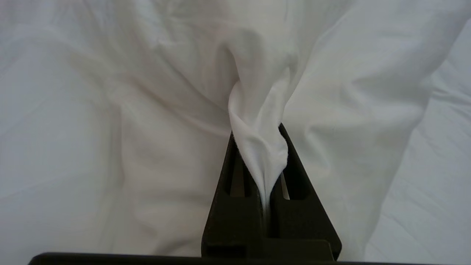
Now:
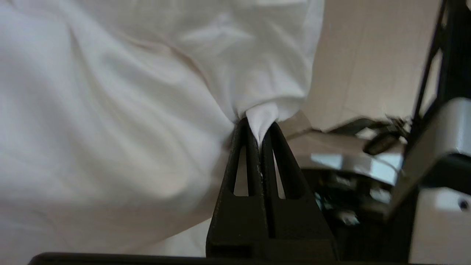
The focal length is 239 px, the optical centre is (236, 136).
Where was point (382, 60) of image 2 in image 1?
out of view
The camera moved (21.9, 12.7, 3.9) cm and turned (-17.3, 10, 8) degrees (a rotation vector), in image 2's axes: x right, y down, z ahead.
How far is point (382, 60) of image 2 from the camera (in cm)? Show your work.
Same point in image 1: out of view, so can't triangulate
Depth ≈ 85.2 cm
